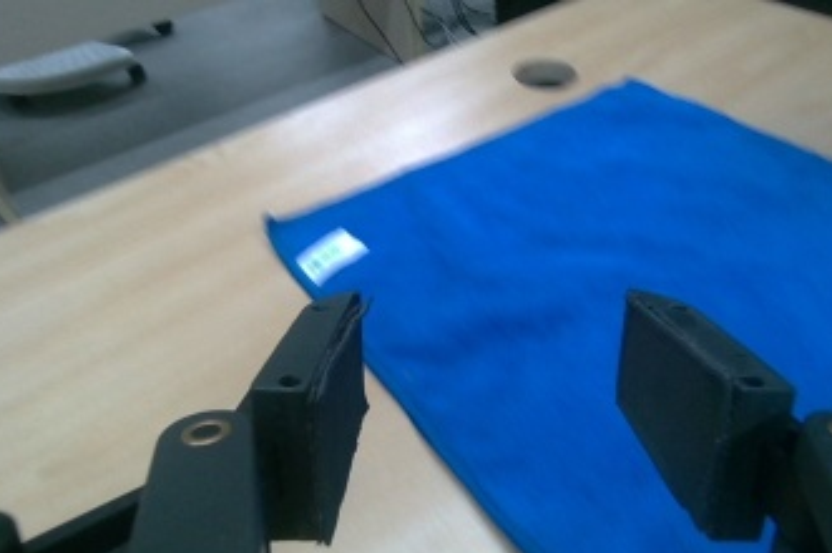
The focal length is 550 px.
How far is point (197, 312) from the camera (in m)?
0.28
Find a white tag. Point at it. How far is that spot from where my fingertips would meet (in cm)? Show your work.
Where the fingertips would meet: at (482, 337), depth ≈ 11.4 cm
White tag: at (335, 250), depth ≈ 29.9 cm
Ahead = object depth − fingertip depth = 29.9 − 11.4 = 18.5 cm
Right of the fingertips ≈ -6.4 cm
Down from the fingertips ≈ -3.6 cm
Total distance = √(ahead² + right² + down²) = √(18.5² + (-6.4)² + (-3.6)²) = 19.9 cm
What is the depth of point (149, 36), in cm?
185.0
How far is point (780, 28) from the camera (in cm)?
45.7
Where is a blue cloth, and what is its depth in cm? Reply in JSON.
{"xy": [639, 194], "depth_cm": 31.8}
